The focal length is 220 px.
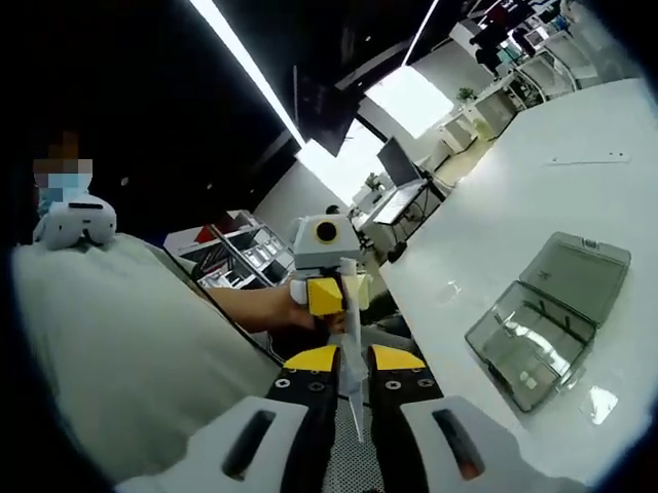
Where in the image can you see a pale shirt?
(113, 340)

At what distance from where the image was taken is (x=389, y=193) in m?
2.494

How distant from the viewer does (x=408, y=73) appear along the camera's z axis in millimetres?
3753

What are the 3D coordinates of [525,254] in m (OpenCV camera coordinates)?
(0.333, 0.007, 0.302)

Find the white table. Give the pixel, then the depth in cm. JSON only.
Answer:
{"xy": [513, 175], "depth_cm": 49.4}

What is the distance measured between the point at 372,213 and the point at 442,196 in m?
1.352

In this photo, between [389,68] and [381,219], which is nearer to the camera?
[381,219]

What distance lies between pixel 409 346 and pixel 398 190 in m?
0.976

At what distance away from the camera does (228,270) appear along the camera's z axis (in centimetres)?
193.4

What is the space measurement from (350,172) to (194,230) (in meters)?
3.212

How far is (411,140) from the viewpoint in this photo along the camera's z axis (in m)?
4.314

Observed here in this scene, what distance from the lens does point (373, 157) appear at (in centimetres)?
415.1

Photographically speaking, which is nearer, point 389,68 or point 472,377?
point 472,377

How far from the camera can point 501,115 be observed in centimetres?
266.0

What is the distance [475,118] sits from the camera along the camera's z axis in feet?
9.628

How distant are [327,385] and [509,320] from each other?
31.6cm

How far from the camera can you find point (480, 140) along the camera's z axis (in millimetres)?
3505

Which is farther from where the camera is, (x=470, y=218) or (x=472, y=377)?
(x=470, y=218)

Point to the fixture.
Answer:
(545, 324)

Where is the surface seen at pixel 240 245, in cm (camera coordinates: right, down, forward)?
(-131.4, -5.3, 244.4)
